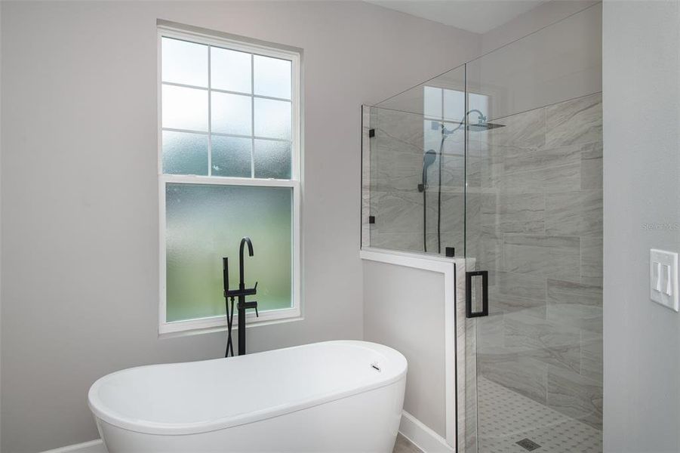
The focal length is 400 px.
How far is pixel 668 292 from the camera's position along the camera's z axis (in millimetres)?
932

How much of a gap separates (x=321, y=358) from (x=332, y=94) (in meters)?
1.77

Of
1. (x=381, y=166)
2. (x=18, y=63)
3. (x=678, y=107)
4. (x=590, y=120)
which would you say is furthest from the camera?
(x=381, y=166)

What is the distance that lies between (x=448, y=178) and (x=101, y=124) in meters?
1.93

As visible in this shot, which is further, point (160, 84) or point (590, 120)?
point (160, 84)

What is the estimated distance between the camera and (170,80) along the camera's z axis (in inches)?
95.6

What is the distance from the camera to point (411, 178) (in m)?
2.56

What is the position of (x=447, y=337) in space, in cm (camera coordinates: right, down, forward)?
(58, 60, 216)

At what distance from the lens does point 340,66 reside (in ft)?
9.37

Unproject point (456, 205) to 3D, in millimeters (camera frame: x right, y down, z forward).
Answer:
(643, -115, 2227)

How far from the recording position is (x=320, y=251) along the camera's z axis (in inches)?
110

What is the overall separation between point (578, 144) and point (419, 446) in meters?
1.84

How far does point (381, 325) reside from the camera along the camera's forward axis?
2766 millimetres

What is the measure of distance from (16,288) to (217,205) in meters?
1.09

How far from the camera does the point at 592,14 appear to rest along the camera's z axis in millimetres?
1585

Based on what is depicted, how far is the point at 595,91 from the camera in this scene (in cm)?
158

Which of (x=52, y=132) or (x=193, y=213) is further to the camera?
(x=193, y=213)

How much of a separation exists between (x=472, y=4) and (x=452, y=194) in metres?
1.69

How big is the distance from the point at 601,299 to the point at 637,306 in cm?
55

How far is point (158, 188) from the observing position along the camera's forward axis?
2332 millimetres

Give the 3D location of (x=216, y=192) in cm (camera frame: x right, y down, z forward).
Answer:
(-78, -22, 255)

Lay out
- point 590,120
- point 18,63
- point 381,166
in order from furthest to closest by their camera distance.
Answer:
1. point 381,166
2. point 18,63
3. point 590,120

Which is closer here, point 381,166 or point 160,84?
point 160,84
